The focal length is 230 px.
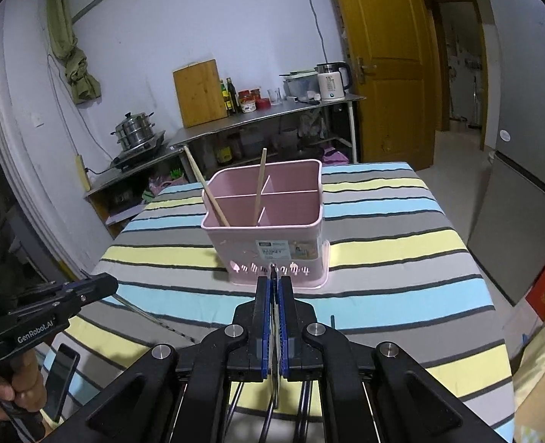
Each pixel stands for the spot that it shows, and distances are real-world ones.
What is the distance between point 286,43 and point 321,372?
1828 mm

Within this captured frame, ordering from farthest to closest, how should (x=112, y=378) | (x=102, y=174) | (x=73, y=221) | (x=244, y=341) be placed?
(x=102, y=174) > (x=73, y=221) > (x=112, y=378) > (x=244, y=341)

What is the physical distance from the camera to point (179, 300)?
32.6 cm

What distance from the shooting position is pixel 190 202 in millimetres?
576

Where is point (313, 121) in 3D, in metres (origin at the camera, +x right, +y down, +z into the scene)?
(0.296, -0.718, 1.561)

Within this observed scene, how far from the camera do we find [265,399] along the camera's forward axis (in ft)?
0.64

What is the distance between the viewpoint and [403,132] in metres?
1.53

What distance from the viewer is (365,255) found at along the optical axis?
319 mm

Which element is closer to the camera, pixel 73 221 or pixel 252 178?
pixel 252 178

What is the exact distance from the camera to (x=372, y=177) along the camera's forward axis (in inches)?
19.72

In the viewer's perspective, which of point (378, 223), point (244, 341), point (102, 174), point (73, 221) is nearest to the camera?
point (244, 341)

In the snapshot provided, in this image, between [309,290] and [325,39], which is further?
[325,39]

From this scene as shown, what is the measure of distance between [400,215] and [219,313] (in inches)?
12.87

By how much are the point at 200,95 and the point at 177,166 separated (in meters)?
0.55

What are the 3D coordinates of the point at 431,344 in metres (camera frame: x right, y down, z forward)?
(0.175, 0.134, 0.187)

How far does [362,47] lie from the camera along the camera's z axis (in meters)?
1.12

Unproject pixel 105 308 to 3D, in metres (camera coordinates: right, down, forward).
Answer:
(-0.309, 0.161, 0.332)

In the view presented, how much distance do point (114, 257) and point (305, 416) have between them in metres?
0.50

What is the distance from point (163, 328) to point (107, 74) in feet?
5.92

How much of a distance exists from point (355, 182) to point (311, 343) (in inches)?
18.60

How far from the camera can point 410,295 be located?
0.24m

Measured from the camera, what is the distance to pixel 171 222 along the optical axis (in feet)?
1.67

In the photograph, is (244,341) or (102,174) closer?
(244,341)
